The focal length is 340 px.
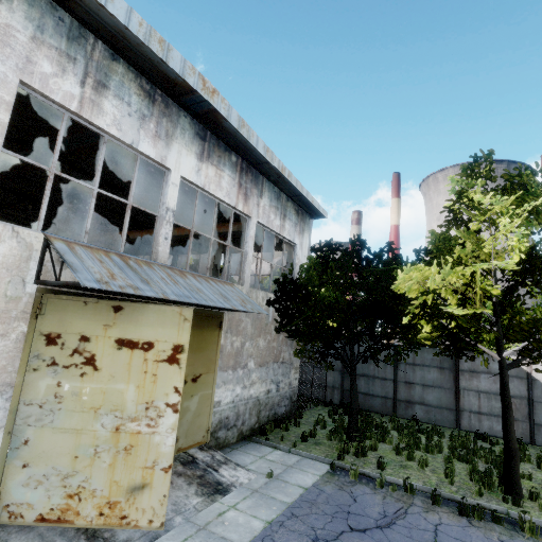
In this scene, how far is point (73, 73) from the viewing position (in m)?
6.88

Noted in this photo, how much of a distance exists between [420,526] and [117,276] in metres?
8.52

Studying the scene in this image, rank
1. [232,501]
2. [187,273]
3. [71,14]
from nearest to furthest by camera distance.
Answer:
[71,14], [232,501], [187,273]

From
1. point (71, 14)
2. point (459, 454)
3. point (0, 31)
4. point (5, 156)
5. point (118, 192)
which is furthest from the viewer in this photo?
point (118, 192)

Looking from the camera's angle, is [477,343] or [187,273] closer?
[187,273]

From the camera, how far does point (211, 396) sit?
35.2ft

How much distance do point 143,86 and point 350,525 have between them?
11.2 meters

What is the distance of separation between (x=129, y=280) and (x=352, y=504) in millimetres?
7506

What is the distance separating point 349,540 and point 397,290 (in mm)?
6692

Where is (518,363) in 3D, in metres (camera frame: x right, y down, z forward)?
(7.38, 2.74, 10.21)

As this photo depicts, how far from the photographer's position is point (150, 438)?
6256 mm

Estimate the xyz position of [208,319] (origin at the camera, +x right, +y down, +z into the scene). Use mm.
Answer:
(-1936, 1490, 10575)

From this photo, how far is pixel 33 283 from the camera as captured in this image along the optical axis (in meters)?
6.31

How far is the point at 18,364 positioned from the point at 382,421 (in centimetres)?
1441

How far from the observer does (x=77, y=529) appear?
622cm

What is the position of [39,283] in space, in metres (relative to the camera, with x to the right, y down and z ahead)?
(-4.20, 0.22, 6.20)

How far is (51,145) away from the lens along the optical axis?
1301 centimetres

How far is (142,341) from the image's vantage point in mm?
6487

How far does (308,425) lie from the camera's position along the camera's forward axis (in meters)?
15.0

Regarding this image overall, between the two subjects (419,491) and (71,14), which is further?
(419,491)

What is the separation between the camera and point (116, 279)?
639 centimetres

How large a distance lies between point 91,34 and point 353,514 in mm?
12131
